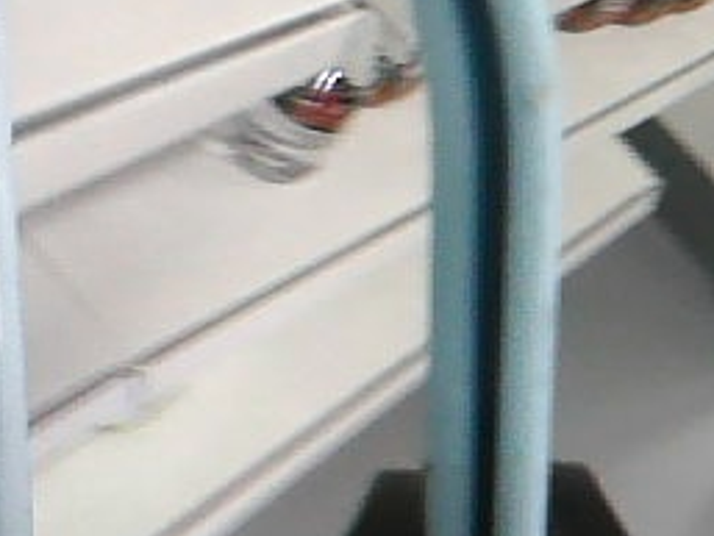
Input: Is the point at column 684, row 237 at less than 70 centimetres from the camera? Format: JSON
Output: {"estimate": false}
Input: How much more distant from the viewpoint is the point at column 137, row 515 than the point at column 31, row 76? Measure in centimetres. Format: JSON
Output: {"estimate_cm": 56.7}
Input: Which sits in front relative to the camera, the point at column 348, row 384 or the point at column 320, row 292? Format: JSON
Output: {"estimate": "point at column 320, row 292"}
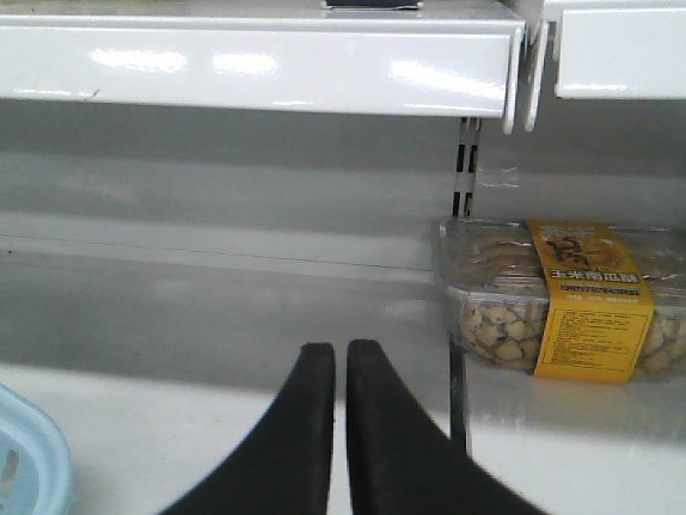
Input: Is the point at column 100, row 459 at less than 100 centimetres from the camera? Format: JSON
Output: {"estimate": true}
Input: How much more distant from the viewpoint is the point at column 677, row 56 than the point at column 466, row 474? Measure in centimetres. Format: JSON
Output: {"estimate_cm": 11.2}
Input: Which sits in front relative to the camera, the point at column 200, row 312 or the point at column 185, row 72? Format: JSON
Output: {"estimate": "point at column 185, row 72"}
